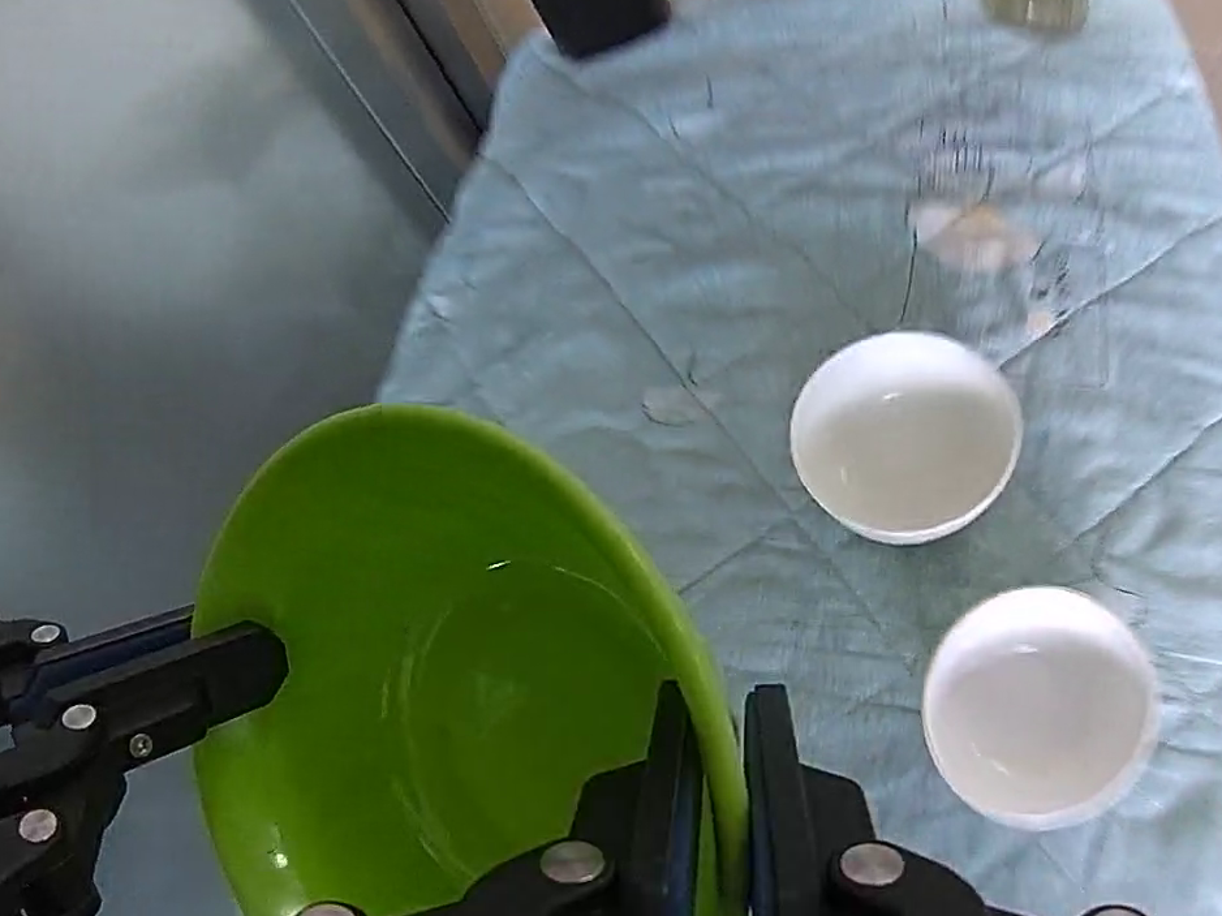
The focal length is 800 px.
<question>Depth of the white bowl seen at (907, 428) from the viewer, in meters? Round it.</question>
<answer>Looks like 0.41 m.</answer>
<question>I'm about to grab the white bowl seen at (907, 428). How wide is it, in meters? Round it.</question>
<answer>Around 0.11 m, I'd say.</answer>
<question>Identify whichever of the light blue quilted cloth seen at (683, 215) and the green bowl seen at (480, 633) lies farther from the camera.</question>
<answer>It's the light blue quilted cloth.</answer>
